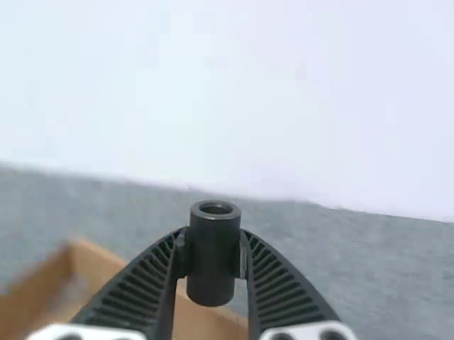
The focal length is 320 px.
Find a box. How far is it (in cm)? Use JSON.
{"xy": [39, 293], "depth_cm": 19.2}
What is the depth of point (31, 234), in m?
0.253
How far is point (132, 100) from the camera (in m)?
0.294
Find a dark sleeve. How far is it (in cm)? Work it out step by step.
Location: (213, 251)
Endpoints: (212, 306), (215, 201)
Span in pixels = sqrt((215 - 212)**2 + (306 - 201)**2) = 105 px
Real span ~ 3.9 cm
Depth = focal length * real span / span in pixels = 320 * 3.9 / 105 = 11.9 cm
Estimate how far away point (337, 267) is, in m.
0.271
